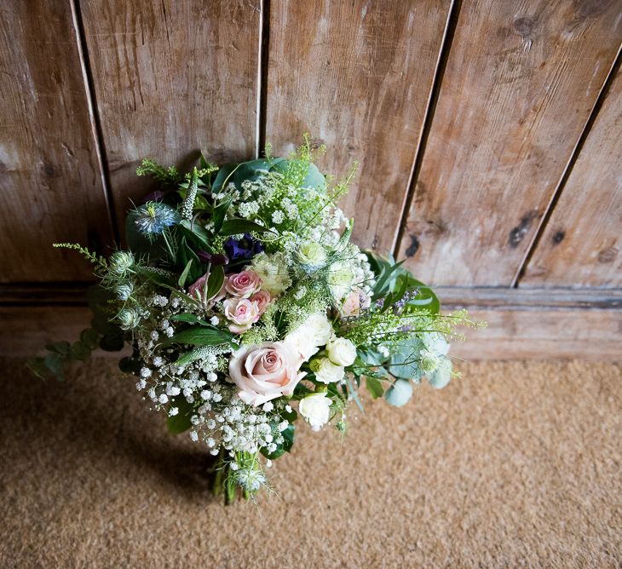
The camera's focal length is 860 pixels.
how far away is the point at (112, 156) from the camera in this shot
About 89.2 cm.
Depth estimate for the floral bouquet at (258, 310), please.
About 77.1 cm.
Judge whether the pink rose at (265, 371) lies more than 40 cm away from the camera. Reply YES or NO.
YES.
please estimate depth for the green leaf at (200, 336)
About 76.5 cm.
